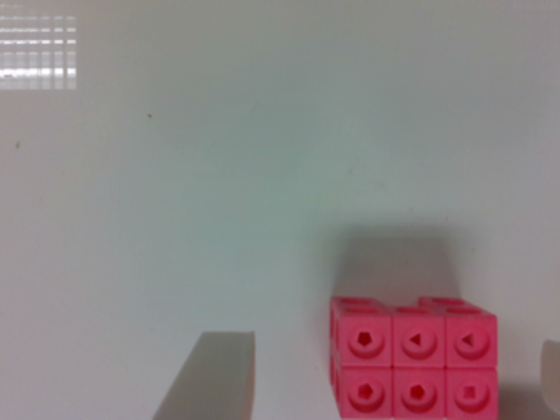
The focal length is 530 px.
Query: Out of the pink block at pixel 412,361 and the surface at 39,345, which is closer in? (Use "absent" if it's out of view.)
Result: The pink block at pixel 412,361
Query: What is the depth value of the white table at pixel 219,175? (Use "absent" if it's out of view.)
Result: 23.8 centimeters
